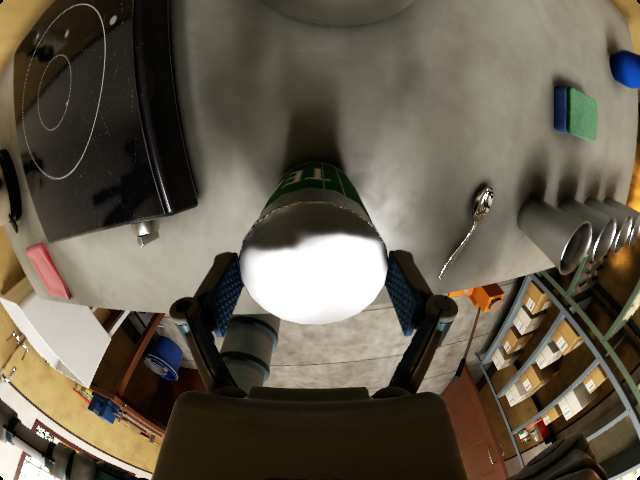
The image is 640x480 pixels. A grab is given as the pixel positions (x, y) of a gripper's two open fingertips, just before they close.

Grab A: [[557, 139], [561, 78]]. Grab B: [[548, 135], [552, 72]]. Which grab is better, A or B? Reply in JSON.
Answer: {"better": "A", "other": "slips"}

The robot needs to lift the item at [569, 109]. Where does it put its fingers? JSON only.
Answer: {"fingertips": [[571, 142], [572, 85]]}

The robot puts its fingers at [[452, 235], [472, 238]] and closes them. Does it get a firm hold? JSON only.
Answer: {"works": true}

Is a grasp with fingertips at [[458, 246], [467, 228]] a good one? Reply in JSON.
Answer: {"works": false, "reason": "too_narrow"}

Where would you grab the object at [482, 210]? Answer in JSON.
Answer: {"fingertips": [[461, 192], [478, 237]]}

